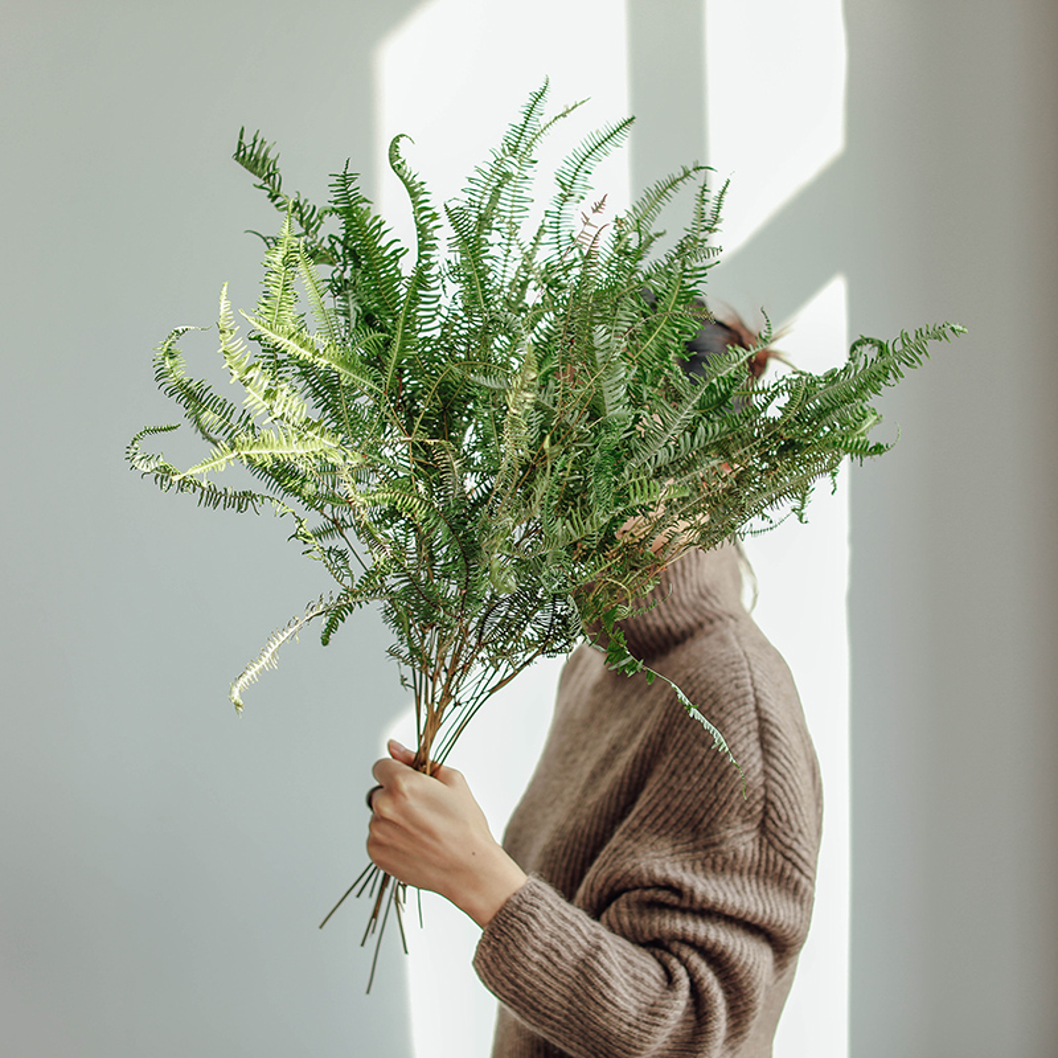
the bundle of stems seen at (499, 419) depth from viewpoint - 96.5 cm.
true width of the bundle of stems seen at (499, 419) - 54.0 cm.
